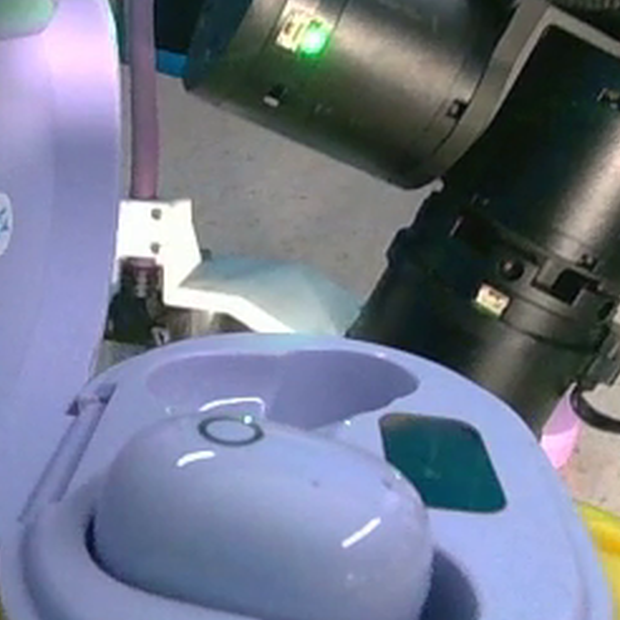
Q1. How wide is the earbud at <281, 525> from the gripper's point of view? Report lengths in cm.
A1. 1.1 centimetres.

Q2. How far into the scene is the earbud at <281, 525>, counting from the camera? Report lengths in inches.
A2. 2.2 inches.

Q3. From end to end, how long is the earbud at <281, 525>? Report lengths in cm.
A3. 2.0 centimetres.

